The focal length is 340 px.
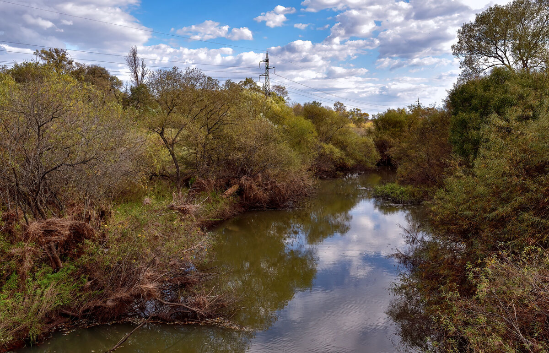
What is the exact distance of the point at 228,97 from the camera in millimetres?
19438

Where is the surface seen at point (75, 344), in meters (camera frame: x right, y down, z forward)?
(-4.57, 3.85, 7.75)

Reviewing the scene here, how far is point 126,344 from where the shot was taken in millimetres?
7914

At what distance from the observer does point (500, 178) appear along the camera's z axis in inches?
298

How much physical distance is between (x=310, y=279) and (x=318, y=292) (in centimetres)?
113

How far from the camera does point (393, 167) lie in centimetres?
4791

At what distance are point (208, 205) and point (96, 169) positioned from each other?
9.53 meters

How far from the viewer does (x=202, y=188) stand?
1986 cm

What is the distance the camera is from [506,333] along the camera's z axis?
493 cm

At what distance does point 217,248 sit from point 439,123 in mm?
15868

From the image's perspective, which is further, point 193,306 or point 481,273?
point 193,306

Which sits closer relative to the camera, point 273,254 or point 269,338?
point 269,338

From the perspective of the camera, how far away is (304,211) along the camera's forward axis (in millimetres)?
22875

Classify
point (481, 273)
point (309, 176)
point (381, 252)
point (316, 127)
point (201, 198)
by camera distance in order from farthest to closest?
point (316, 127) > point (309, 176) > point (201, 198) > point (381, 252) > point (481, 273)

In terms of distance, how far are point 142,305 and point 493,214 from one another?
349 inches

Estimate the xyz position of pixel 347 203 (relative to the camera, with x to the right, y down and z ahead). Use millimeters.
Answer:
(5568, 2012, 25609)

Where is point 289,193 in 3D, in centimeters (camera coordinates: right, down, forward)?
(106, 120, 2330)

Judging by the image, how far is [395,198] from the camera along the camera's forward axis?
24.8 meters

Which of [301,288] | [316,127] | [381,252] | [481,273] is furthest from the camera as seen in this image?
[316,127]

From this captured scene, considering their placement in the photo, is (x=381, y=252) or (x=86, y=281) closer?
(x=86, y=281)

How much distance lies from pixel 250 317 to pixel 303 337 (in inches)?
66.5

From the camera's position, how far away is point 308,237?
17.3 metres

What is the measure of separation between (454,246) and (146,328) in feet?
27.4
